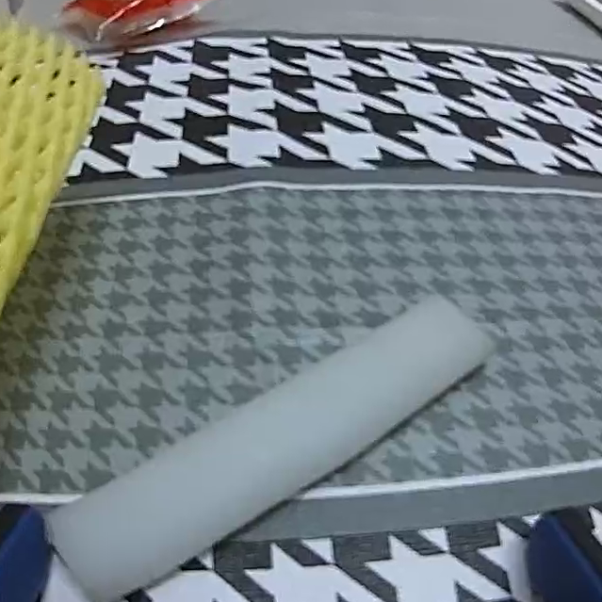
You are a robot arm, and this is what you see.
Relative to the camera, the white foam stick at (127,534) sits at a depth of 0.10 metres.
The estimated width of the white foam stick at (127,534) is 0.02 metres.
